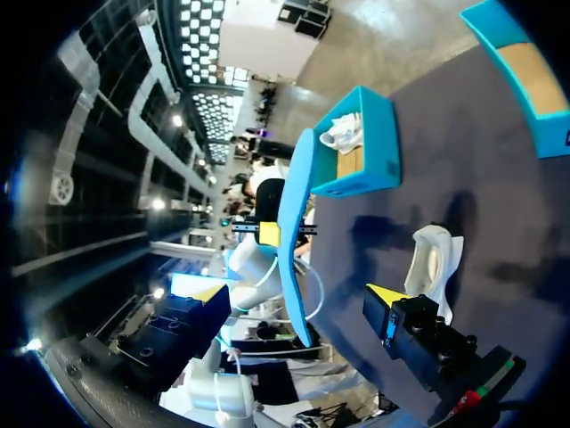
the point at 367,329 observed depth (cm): 51
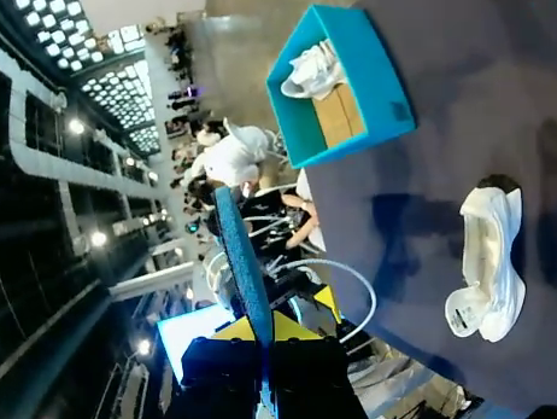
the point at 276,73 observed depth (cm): 66
